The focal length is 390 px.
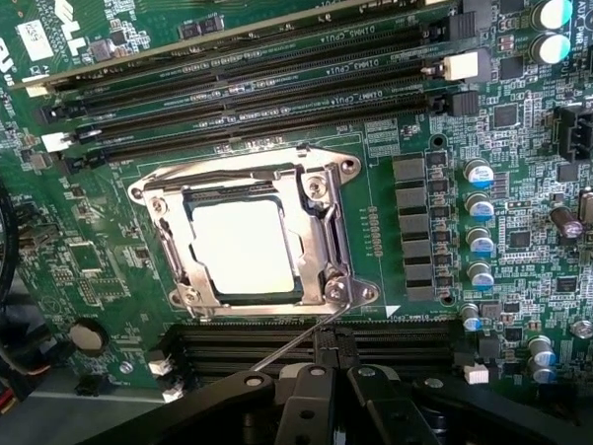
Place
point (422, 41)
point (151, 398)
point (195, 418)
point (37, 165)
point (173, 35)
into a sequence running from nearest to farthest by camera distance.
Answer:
point (195, 418)
point (422, 41)
point (173, 35)
point (37, 165)
point (151, 398)

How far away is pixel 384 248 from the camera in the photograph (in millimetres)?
155

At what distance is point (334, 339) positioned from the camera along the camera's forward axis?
0.141 m

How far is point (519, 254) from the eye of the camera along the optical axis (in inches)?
5.62

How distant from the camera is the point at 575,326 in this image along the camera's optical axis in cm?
14.8

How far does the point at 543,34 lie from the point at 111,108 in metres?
0.152

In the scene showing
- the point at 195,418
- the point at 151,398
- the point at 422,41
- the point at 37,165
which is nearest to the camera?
the point at 195,418

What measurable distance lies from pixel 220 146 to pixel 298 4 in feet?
0.188

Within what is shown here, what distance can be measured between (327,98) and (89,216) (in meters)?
0.127

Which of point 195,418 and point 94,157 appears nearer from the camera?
point 195,418

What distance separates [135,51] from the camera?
0.146 m

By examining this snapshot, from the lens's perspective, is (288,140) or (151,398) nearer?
(288,140)

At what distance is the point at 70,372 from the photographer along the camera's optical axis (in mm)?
250

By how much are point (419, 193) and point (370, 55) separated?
0.049m

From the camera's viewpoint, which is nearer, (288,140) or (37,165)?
(288,140)

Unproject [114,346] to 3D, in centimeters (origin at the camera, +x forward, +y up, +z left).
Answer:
(22.2, -7.1, 10.4)

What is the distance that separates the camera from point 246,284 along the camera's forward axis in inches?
6.65

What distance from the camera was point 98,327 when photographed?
0.215 m

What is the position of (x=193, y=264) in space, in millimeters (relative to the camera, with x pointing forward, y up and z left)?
(172, -19, 45)

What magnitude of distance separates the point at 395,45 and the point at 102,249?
161mm

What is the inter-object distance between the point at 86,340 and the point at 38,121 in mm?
128

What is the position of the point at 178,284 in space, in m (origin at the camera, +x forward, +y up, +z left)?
(0.182, -0.029, 0.055)

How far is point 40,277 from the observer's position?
8.36 inches
